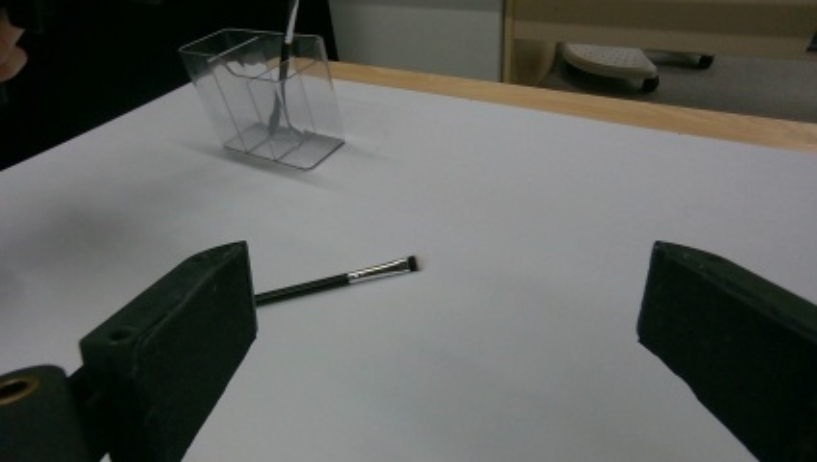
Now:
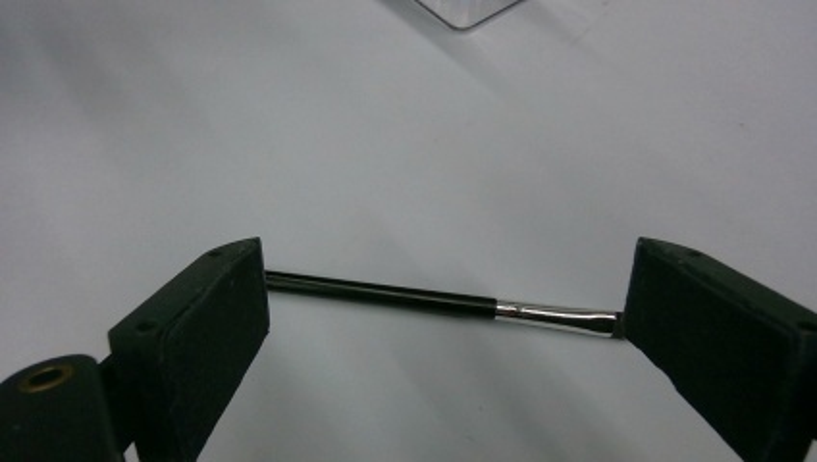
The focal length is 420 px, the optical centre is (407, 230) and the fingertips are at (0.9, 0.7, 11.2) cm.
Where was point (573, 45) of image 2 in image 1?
[373, 158]
